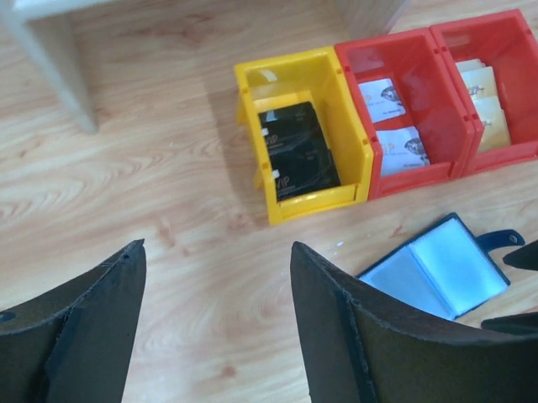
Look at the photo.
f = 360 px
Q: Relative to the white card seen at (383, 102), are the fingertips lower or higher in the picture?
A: The fingertips are lower in the picture.
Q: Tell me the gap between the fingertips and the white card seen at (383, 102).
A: The fingertips are 0.426 m from the white card seen at (383, 102).
